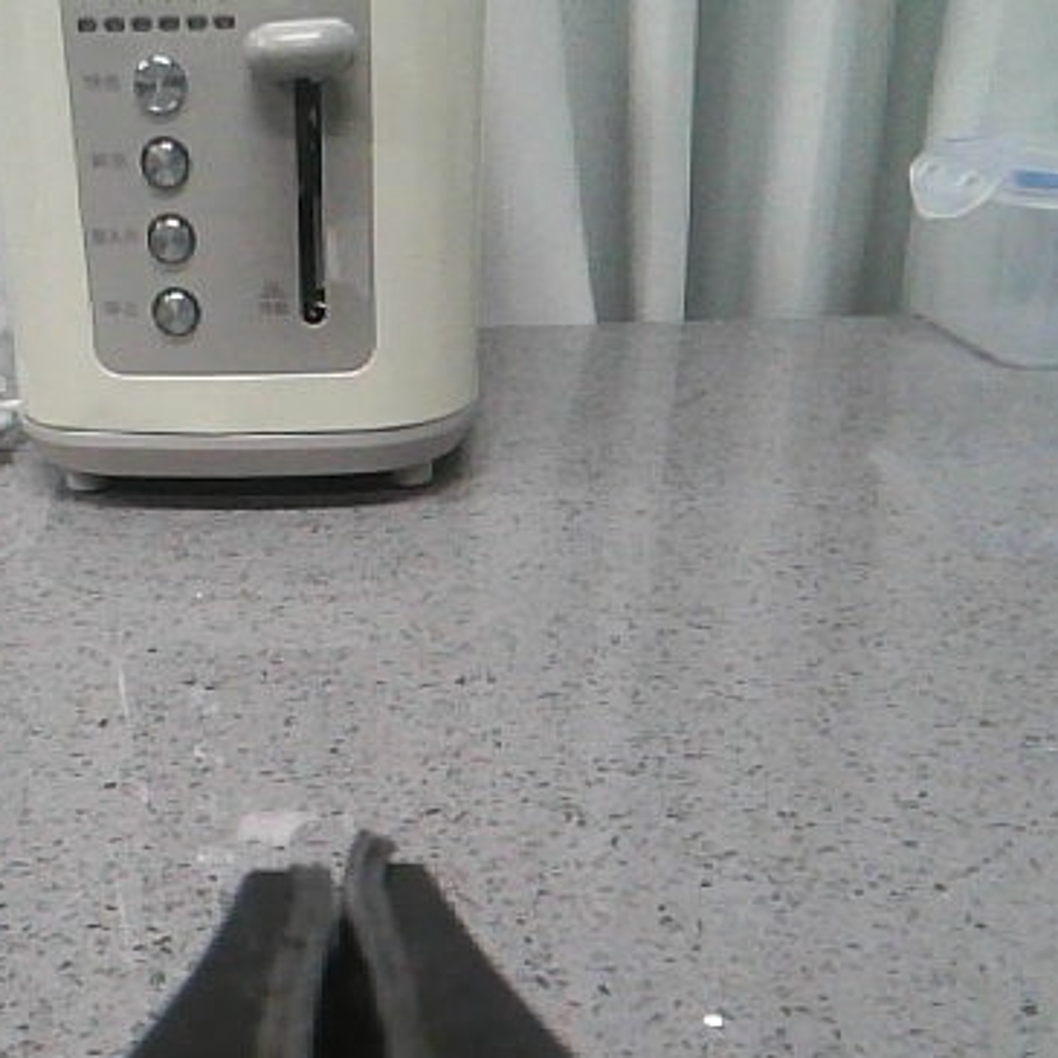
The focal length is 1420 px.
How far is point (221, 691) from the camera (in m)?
0.334
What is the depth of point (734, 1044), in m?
0.220
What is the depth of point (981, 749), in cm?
30.0
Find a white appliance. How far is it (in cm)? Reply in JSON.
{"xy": [244, 175], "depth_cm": 39.8}
